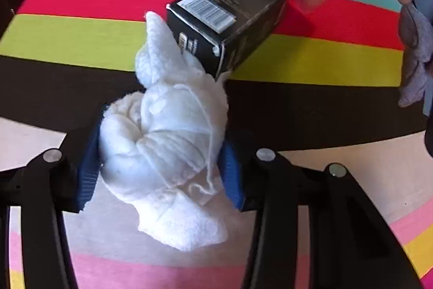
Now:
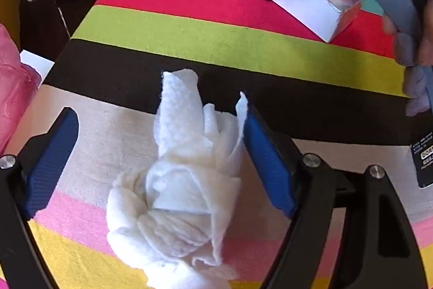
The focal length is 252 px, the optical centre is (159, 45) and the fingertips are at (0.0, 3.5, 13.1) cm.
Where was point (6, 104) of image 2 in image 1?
out of view
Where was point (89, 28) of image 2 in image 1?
[9, 42]
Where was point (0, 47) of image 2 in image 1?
out of view
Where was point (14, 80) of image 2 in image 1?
out of view
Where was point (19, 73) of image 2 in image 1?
out of view
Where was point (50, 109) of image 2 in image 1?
out of view
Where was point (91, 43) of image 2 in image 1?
[10, 58]
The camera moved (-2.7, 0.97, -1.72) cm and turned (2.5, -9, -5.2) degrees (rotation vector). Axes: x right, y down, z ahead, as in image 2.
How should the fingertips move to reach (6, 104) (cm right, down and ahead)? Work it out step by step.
Same point in image 1: out of view, so can't triangulate
Depth ≈ 13.2 cm
Right of the camera ≈ -9.5 cm
Down from the camera ≈ 3.6 cm
From the fingertips = (right, down, depth) - fingertips = (-9.5, 3.6, 13.2) - (0.0, 3.5, 13.1) = (-9.5, 0.1, 0.1) cm
Between the fingers? no
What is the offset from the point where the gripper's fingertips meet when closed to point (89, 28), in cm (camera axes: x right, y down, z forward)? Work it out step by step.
Same point in image 1: (9, 42)
Lens distortion: too large to triangulate
Depth ≈ 19.8 cm
Right of the camera ≈ -5.7 cm
Down from the camera ≈ -1.4 cm
From the fingertips = (right, down, depth) - fingertips = (-5.7, -1.4, 19.8) - (0.0, 3.5, 13.1) = (-5.7, -4.9, 6.7) cm
Between the fingers? no
